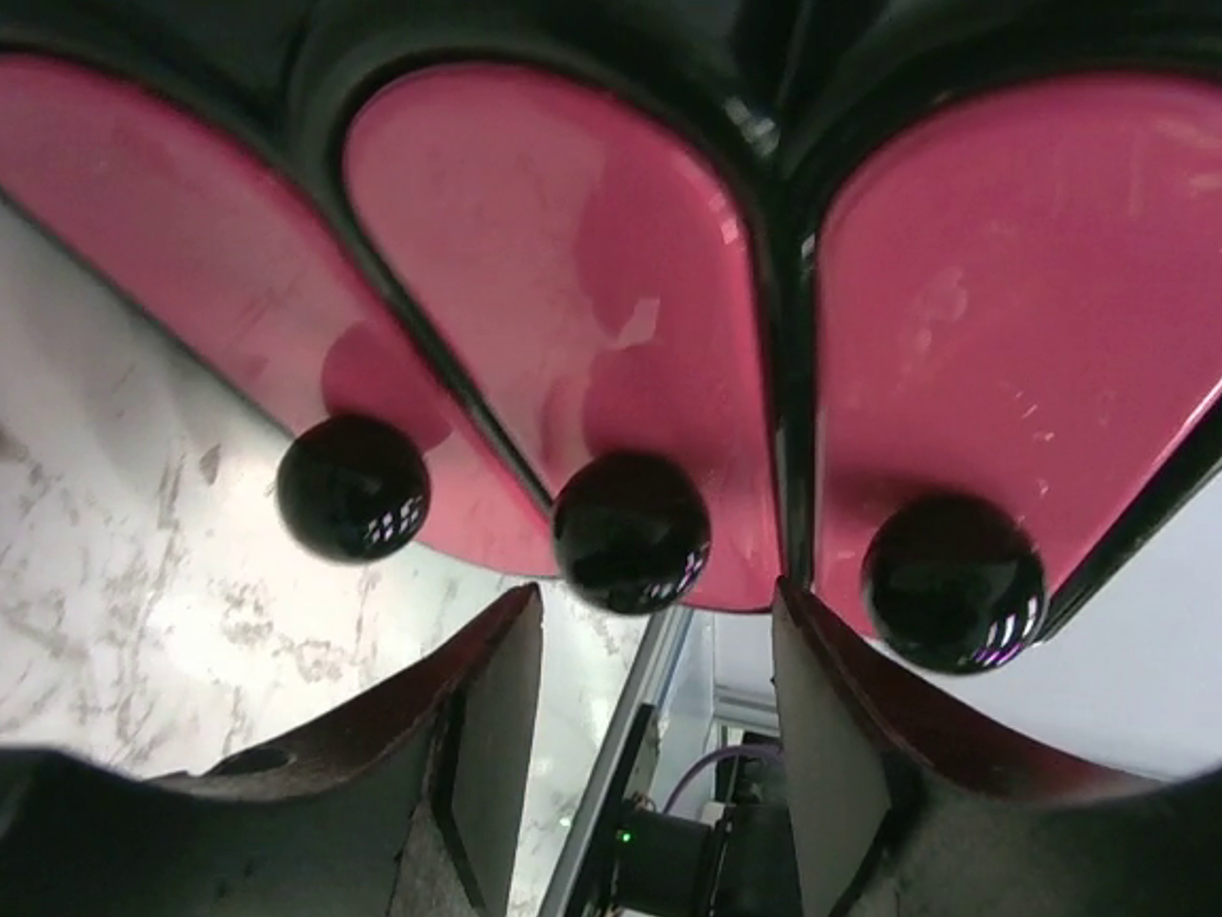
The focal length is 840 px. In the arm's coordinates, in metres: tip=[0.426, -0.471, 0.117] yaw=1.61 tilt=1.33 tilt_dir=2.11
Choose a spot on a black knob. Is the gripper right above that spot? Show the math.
Black knob: at (631, 516)
Spot straight below the gripper: (654, 598)
Gap right in the image ≈ 0.002 m
Gap up in the image ≈ 0.015 m
Image right, in the arm's axes = (cos(yaw), sin(yaw)) = (cos(1.61), sin(1.61)) = (-0.039, 0.999)
Image up, in the arm's axes = (-sin(yaw), cos(yaw)) = (-0.999, -0.039)
Move = gap right × image right + gap up × image up = 0.002 × (-0.039, 0.999) + 0.015 × (-0.999, -0.039) = (-0.015, 0.001) m
New position = tip + move = (0.426, -0.471) + (-0.015, 0.001) = (0.411, -0.470) m
Distance to move = √((-0.015)² + 0.001²) = 0.015 m
Lined up (within 0.02 m)? 0.015 < 0.02, so yes
